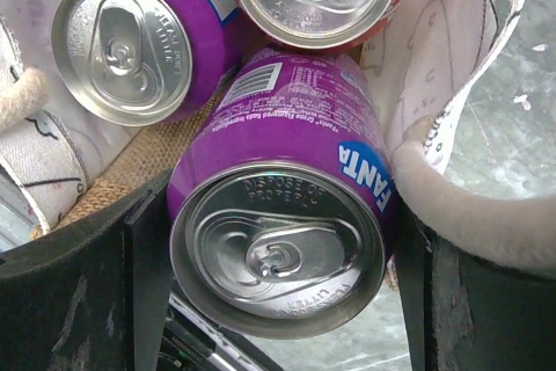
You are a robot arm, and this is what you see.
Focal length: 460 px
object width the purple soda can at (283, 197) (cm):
5.6
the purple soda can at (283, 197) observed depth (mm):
105
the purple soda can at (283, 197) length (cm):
8.5
